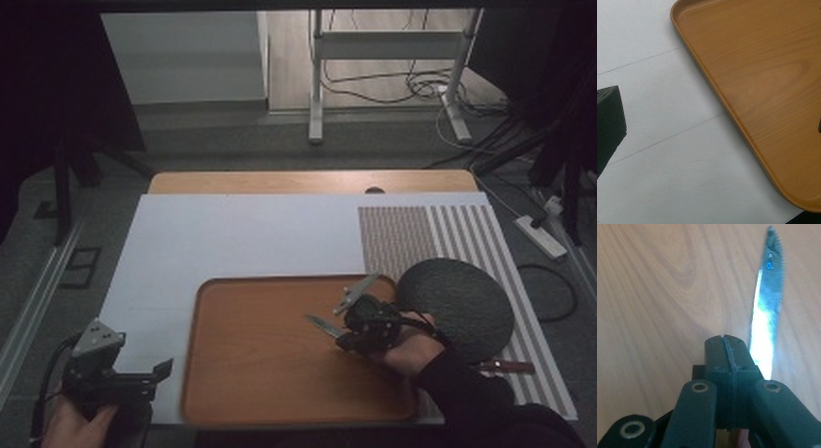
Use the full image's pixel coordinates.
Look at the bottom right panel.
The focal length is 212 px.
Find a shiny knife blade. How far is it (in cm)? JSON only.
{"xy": [767, 312], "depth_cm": 13.0}
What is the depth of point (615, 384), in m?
0.13
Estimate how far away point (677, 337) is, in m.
0.13
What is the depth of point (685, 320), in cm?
13.5
